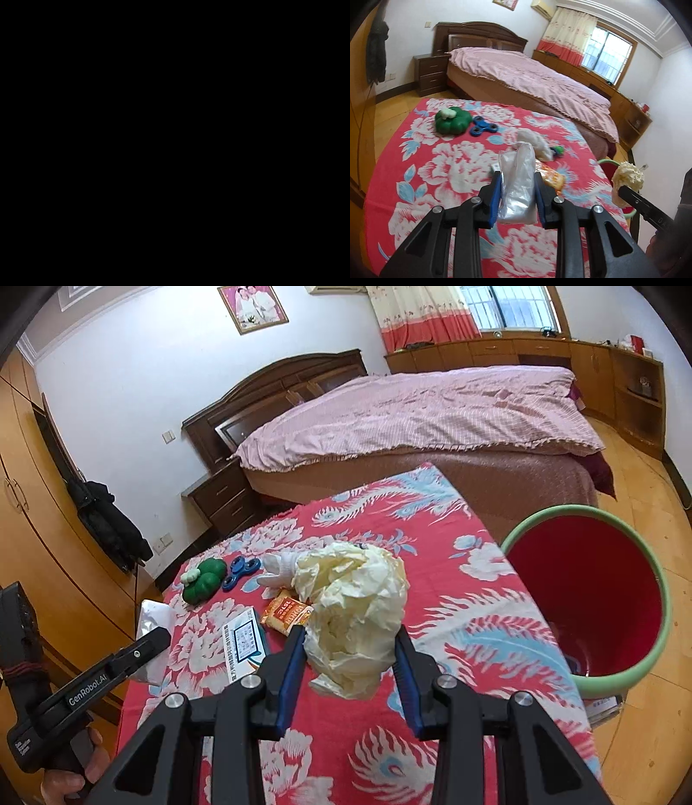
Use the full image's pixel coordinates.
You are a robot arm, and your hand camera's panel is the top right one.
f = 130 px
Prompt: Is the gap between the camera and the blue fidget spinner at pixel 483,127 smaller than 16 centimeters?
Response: no

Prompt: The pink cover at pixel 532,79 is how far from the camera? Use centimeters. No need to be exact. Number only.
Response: 101

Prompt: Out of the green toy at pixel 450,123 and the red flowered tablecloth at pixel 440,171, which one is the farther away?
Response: green toy

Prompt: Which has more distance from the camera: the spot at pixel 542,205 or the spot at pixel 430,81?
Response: spot at pixel 430,81

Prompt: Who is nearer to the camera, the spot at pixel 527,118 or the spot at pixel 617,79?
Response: spot at pixel 527,118

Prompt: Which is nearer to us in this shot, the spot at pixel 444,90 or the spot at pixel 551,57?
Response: spot at pixel 444,90

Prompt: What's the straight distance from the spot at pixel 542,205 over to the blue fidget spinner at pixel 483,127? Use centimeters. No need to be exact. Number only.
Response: 26

